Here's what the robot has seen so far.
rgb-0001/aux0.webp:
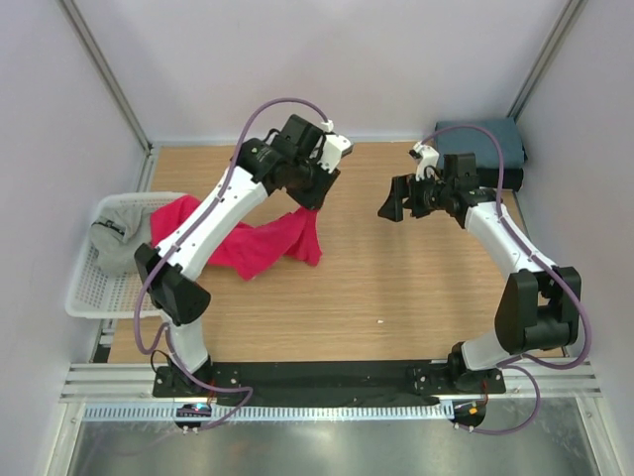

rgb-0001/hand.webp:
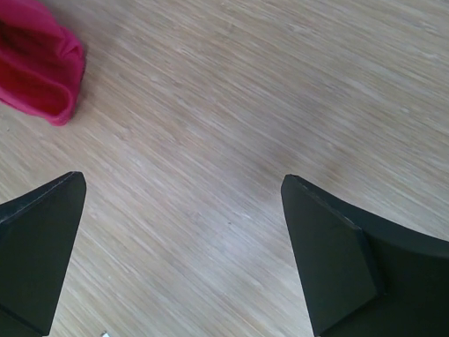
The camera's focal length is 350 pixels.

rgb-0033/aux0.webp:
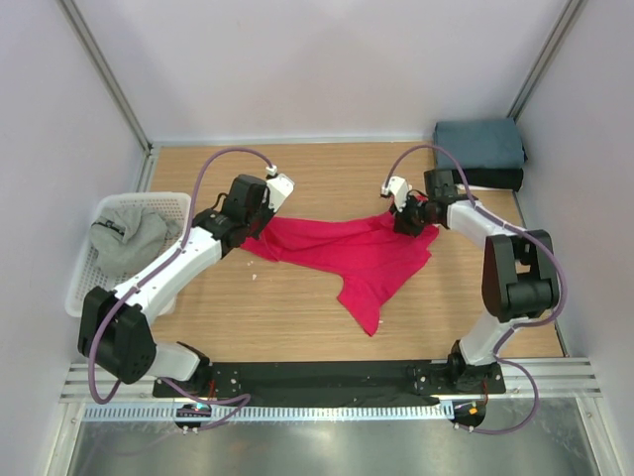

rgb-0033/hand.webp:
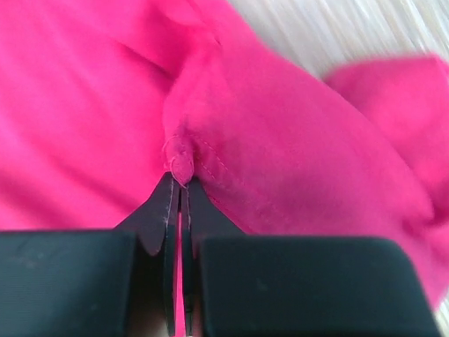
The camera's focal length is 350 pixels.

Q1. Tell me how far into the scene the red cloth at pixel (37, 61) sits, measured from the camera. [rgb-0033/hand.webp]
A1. 0.181 metres

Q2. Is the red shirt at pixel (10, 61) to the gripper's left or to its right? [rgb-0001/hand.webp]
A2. Left

